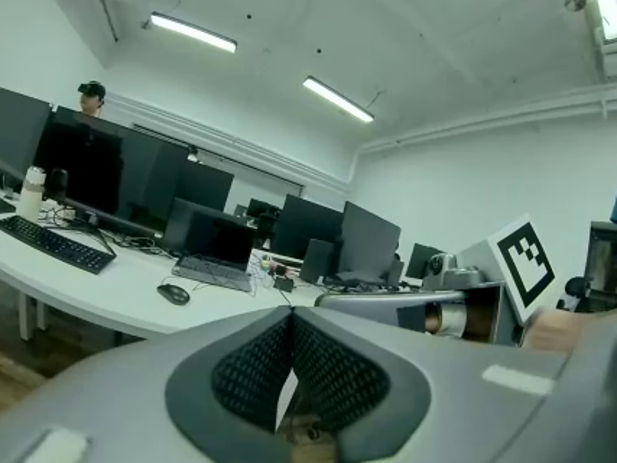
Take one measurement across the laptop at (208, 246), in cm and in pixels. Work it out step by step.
Physical span ≈ 30.9 cm
Edges: (185, 240), (249, 258)
Apparent span = √((249 - 185)² + (258 - 240)²) = 66 px
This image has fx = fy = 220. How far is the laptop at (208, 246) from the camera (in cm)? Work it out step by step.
Distance from the camera = focal length × physical span / apparent span = 220 × 30.9 / 66 = 103.0 cm
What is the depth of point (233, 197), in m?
3.95
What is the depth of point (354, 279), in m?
1.01
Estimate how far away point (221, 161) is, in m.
3.81
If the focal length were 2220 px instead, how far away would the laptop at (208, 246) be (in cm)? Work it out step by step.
Distance from the camera = focal length × physical span / apparent span = 2220 × 30.9 / 66 = 1039.4 cm
